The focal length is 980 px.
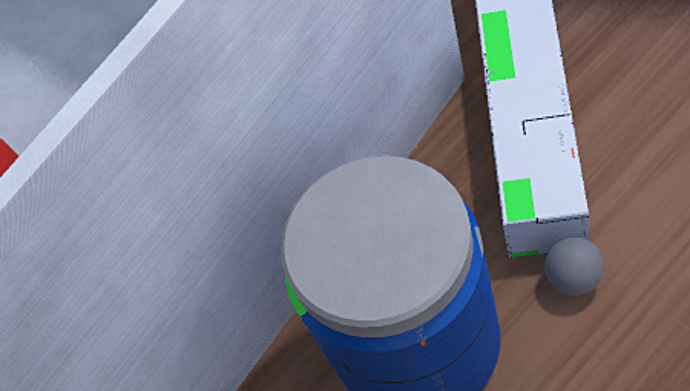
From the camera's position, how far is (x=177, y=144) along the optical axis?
15.23 inches

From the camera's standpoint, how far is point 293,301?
0.417 m

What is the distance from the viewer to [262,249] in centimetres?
47.5

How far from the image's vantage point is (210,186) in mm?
417

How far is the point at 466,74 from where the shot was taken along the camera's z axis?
585mm

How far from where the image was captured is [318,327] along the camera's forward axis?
16.05 inches

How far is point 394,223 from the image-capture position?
1.325 feet

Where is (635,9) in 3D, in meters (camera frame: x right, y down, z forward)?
(0.172, -0.110, 0.582)

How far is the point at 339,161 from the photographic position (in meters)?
0.501

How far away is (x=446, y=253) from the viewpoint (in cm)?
39.2
